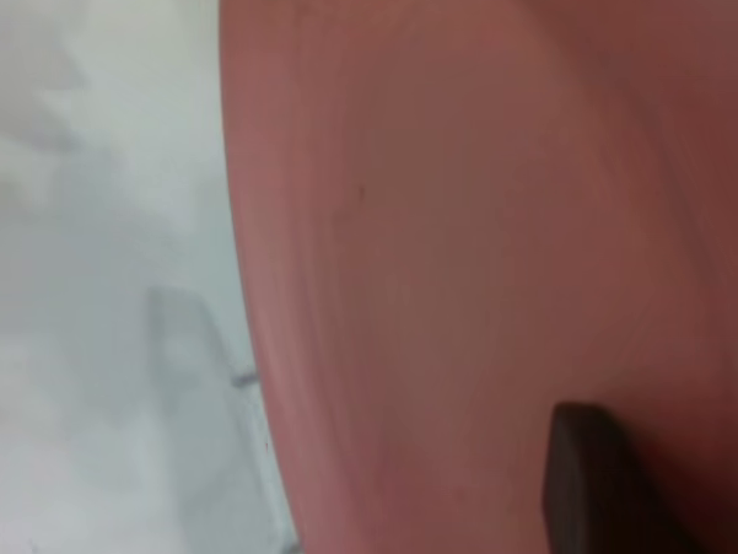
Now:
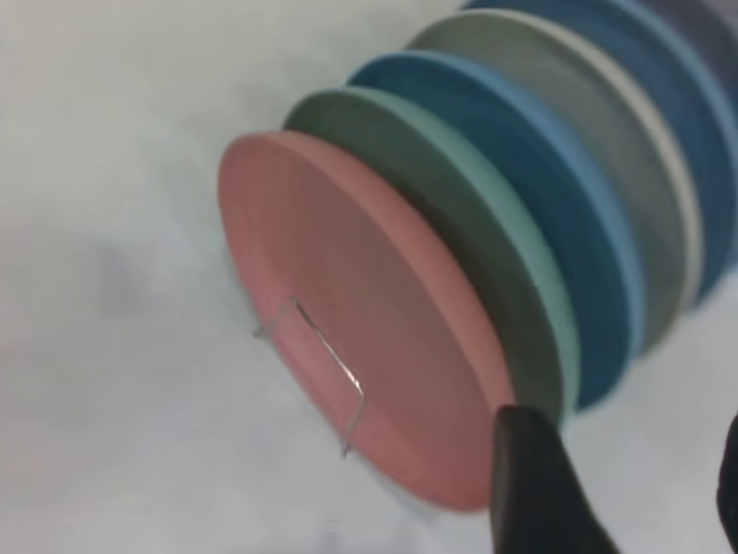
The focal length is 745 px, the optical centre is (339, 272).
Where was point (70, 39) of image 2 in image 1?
[150, 11]
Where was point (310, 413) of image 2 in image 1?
[270, 496]
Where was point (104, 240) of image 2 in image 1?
[110, 225]
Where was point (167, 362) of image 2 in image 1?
[130, 384]
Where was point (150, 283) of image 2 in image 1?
[143, 289]
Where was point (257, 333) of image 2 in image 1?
[241, 384]
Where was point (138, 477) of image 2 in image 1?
[48, 507]
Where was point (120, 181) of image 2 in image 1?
[151, 170]
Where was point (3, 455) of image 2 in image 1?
out of view
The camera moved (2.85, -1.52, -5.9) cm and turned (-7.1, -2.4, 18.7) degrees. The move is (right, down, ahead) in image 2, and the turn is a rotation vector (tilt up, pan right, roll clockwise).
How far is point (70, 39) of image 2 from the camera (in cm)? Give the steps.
Same point in image 1: (150, 11)
Lens distortion: small
With the camera's turn undone = (150, 11) rotated by (7.1, 2.4, -18.7) degrees = (83, -18)
Parallax in y = -18 - 39 = -57 px
Pixels from centre = -18 - 272 = -290 px
Depth = (focal length × move down - pixels from centre × move ahead) / parallax = (745 × (-1.52) - (-290) × (-5.9)) / (-57) = (-1132.4 - 1711) / (-57) = -2843.4 / (-57) = 49.9 cm
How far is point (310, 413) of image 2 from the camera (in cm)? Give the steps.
Same point in image 1: (270, 496)
Lens distortion: small
With the camera's turn undone = (270, 496) rotated by (7.1, 2.4, -18.7) degrees = (361, 405)
Parallax in x = 361 - 310 = 51 px
Pixels from centre = 361 - 339 = 22 px
Depth = (focal length × move right - pixels from centre × move ahead) / parallax = (745 × 2.85 - 22 × (-5.9)) / 51 = (2123.25 - (-129.8)) / 51 = 2253.05 / 51 = 44.2 cm
